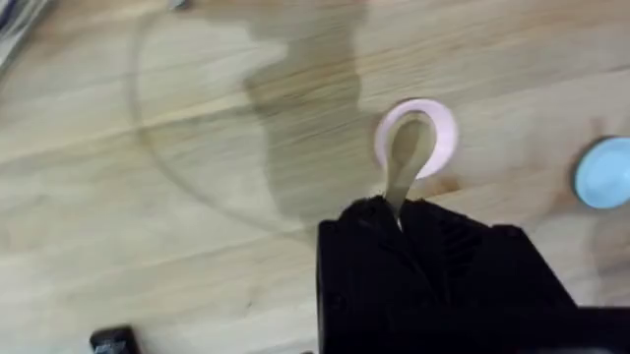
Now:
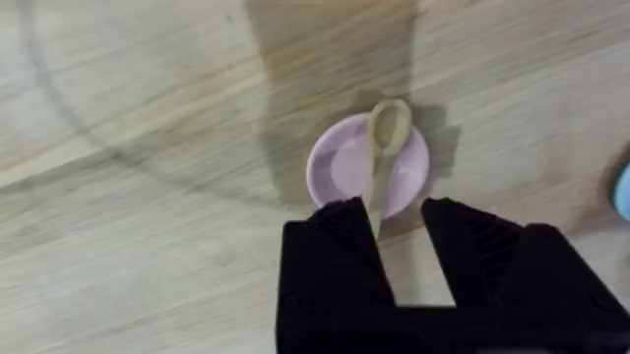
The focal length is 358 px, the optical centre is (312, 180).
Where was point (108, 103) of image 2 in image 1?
[265, 73]
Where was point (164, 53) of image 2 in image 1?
[308, 47]
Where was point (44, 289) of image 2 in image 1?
[172, 206]
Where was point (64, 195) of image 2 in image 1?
[216, 132]
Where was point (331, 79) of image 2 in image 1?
[400, 76]
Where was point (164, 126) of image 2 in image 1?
[294, 93]
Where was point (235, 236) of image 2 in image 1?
[318, 181]
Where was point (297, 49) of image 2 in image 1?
[384, 56]
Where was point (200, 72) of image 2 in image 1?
[325, 61]
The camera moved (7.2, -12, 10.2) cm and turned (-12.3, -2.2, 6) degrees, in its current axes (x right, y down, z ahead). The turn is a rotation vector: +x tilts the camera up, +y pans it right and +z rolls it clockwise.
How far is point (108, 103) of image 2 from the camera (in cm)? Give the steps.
In image 1: (265, 73)
Lens distortion: small
Without the rotation = (265, 73) rotated by (12.3, 2.2, -6) degrees = (259, -11)
Disparity in x = 259 - 108 = 151 px
Pixels from centre = 259 - 312 = -53 px
Depth = (focal length × move right - pixels from centre × move ahead) / disparity = (358 × 7.2 - (-53) × 10.2) / 151 = (2577.6 - (-540.6)) / 151 = 3118.2 / 151 = 20.7 cm
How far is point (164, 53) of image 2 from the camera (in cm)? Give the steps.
In image 1: (308, 47)
Lens distortion: small
Without the rotation = (308, 47) rotated by (12.3, 2.2, -6) degrees = (302, -49)
Disparity in x = 302 - 164 = 138 px
Pixels from centre = 302 - 312 = -10 px
Depth = (focal length × move right - pixels from centre × move ahead) / disparity = (358 × 7.2 - (-10) × 10.2) / 138 = (2577.6 - (-102)) / 138 = 2679.6 / 138 = 19.4 cm
